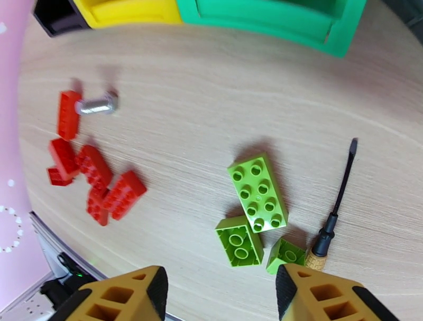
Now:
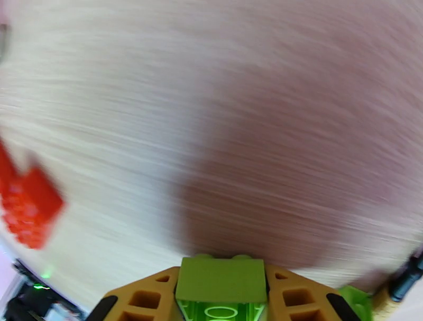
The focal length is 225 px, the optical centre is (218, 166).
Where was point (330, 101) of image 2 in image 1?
[251, 146]
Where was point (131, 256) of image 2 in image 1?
[177, 219]
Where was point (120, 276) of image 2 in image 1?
[165, 238]
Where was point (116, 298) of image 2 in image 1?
on the gripper
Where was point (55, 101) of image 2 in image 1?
[153, 141]
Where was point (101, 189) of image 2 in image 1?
[170, 181]
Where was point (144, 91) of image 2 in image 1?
[193, 143]
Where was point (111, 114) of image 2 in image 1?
[180, 150]
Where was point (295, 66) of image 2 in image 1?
[239, 136]
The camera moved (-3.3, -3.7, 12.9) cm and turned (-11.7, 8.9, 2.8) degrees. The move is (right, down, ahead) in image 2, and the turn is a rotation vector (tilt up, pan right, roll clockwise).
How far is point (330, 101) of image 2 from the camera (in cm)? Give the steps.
Same point in image 1: (251, 146)
Lens distortion: too large to triangulate
Depth ≈ 5.4 cm
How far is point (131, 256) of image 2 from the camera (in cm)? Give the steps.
Same point in image 1: (177, 219)
Lens distortion: too large to triangulate
Depth ≈ 11.1 cm
